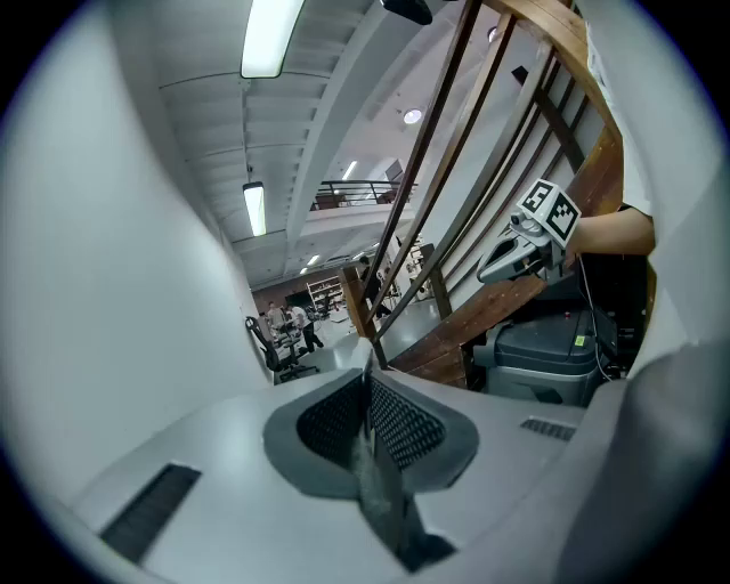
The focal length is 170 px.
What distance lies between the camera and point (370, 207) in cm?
410.1

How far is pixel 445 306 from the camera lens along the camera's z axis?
8.161 feet

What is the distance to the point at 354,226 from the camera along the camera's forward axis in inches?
155.06

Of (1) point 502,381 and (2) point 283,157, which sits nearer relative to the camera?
(1) point 502,381

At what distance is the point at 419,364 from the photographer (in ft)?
4.546

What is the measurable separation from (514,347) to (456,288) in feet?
6.253

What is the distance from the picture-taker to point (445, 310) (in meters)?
2.488

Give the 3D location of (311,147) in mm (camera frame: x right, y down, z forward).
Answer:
(-486, -1314, 1298)

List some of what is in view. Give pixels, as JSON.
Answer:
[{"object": "dust bag", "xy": [382, 489]}]

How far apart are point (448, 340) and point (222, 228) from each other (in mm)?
3226

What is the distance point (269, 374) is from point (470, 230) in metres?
3.383

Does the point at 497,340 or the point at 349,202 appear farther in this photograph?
the point at 349,202

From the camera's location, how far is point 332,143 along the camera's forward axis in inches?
50.13

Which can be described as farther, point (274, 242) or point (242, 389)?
point (274, 242)

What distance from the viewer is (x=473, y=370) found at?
1033mm

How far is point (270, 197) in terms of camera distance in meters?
2.035

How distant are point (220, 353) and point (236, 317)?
897 mm

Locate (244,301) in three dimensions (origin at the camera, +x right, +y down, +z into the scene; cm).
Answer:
(-197.6, 21.2, 250.9)
